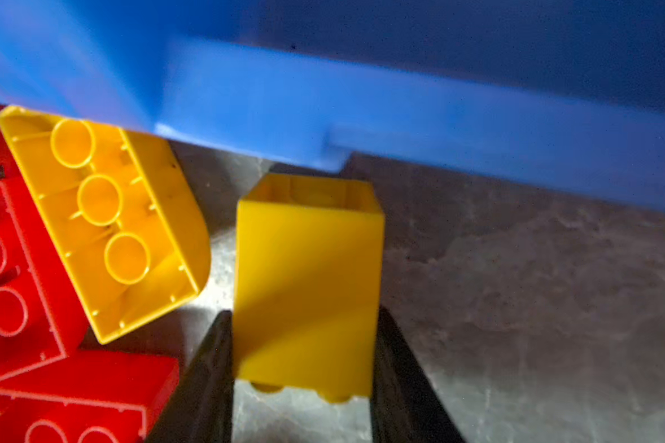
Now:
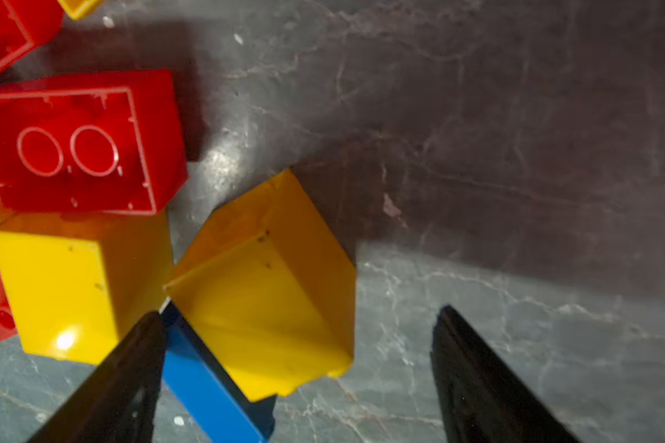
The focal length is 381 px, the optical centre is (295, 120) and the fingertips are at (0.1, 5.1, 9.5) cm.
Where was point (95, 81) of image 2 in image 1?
[116, 395]
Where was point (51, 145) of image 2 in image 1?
[59, 440]
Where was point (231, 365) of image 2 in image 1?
out of view
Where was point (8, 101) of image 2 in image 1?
[28, 399]
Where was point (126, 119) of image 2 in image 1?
[136, 432]
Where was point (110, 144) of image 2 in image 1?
out of view
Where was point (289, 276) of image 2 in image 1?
out of view
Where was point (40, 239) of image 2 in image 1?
out of view
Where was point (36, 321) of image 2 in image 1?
out of view
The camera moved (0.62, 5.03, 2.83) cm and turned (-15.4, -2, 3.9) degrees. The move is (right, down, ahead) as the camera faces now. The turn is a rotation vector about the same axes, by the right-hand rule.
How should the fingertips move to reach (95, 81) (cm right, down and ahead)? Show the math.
Same point in image 1: (116, 395)
Lens distortion: small, but non-square pixels can throw off triangulation
Estimated depth ≈ 9.5 cm
Right of the camera = (x - centre x) · depth / focal length = (95 - 295) · 9.5 / 381 = -5.0 cm
Down from the camera = (y - centre y) · depth / focal length = (81 - 120) · 9.5 / 381 = -1.0 cm
Offset = (right, down, depth) - fingertips = (-5.0, -1.0, 9.5) - (0.1, 5.1, 9.5) = (-5.1, -6.1, 0.0) cm
Between the fingers? no
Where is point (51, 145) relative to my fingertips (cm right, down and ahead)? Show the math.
Same point in image 1: (59, 440)
Lens distortion: small, but non-square pixels can throw off triangulation
Estimated depth ≈ 10.1 cm
Right of the camera = (x - centre x) · depth / focal length = (51 - 295) · 10.1 / 381 = -6.5 cm
Down from the camera = (y - centre y) · depth / focal length = (145 - 120) · 10.1 / 381 = 0.7 cm
Offset = (right, down, depth) - fingertips = (-6.5, 0.7, 10.1) - (0.1, 5.1, 9.5) = (-6.6, -4.4, 0.6) cm
Between the fingers? no
